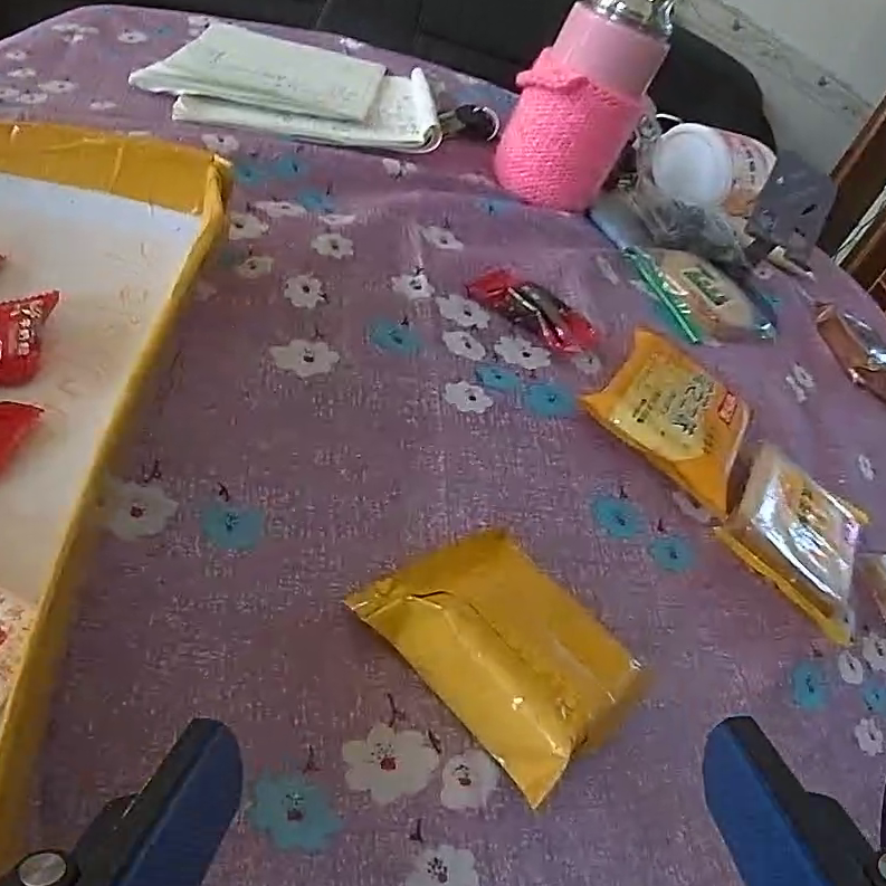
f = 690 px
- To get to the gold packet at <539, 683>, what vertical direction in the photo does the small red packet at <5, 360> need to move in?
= down
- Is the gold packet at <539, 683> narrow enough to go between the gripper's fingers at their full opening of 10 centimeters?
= yep
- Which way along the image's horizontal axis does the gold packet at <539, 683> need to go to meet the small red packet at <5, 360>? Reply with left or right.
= left
